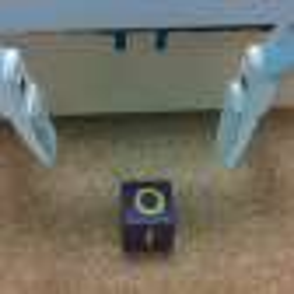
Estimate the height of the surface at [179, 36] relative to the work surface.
90 millimeters.
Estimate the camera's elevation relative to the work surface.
234 millimeters.
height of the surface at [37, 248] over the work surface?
0 millimeters.
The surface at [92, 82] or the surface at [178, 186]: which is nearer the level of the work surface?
The surface at [178, 186].
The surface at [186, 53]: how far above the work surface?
75 millimeters.
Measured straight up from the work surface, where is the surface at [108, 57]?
72 millimeters.
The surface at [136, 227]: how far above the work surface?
29 millimeters.
